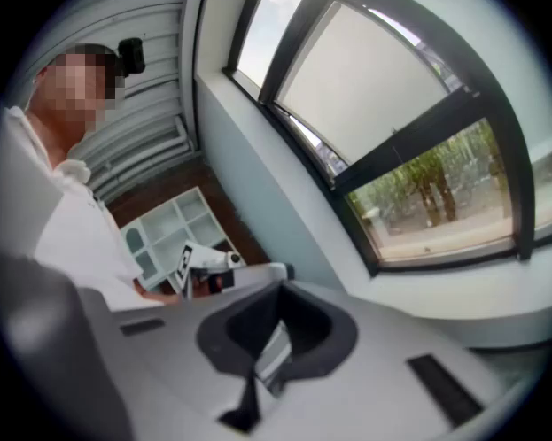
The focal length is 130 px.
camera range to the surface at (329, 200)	79 centimeters
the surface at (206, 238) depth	146 centimeters
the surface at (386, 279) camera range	66 centimeters
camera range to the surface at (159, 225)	131 centimeters
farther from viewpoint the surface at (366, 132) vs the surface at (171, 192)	the surface at (171, 192)
